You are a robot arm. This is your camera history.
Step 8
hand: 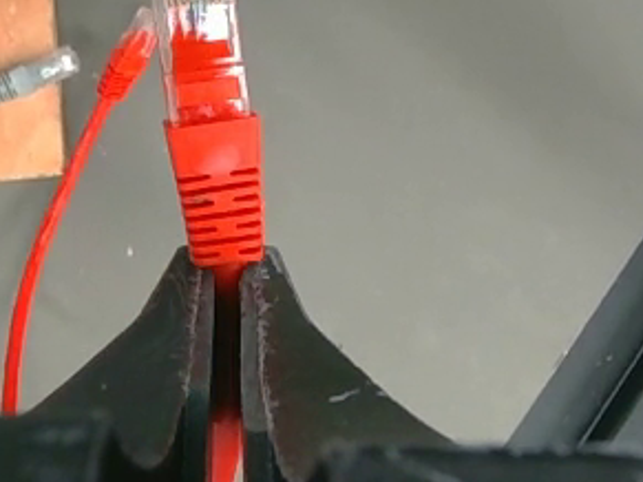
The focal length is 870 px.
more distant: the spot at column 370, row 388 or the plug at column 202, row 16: the plug at column 202, row 16
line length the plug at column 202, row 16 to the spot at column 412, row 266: 30.0 cm
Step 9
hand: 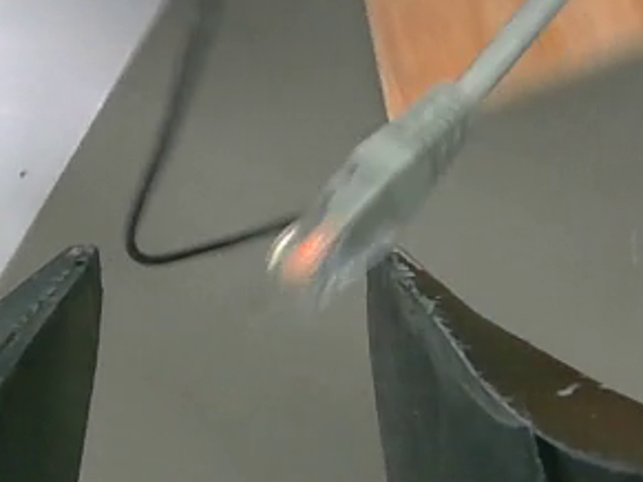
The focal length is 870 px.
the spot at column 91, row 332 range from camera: 13.5 cm
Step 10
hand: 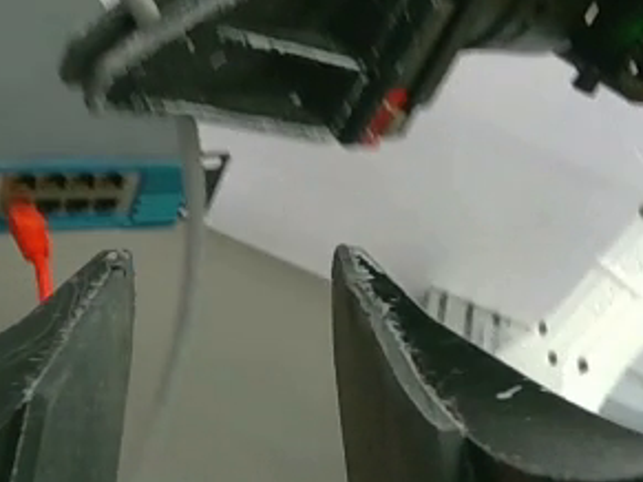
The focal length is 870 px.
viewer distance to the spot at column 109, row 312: 11.5 cm
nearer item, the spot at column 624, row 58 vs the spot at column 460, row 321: the spot at column 624, row 58
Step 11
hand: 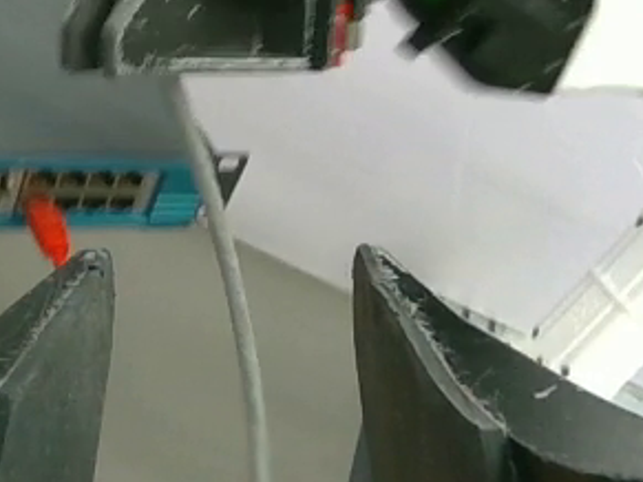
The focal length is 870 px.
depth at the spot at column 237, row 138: 90.8 cm
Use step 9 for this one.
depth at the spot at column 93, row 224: 72.1 cm
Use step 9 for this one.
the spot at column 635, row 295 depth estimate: 50.5 cm
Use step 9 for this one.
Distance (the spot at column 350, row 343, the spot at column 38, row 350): 48.1 cm
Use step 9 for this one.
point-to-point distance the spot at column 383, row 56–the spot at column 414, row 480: 53.9 cm
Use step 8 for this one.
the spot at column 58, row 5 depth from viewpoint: 36.7 cm
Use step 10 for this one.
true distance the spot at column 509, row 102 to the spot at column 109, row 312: 77.3 cm
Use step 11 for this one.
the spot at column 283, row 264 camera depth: 90.7 cm
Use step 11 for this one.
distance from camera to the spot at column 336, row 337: 84.8 cm
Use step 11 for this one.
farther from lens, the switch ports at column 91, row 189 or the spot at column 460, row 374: the switch ports at column 91, row 189
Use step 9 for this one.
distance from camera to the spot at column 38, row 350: 10.1 cm
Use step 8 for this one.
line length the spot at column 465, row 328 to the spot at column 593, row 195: 8.9 cm
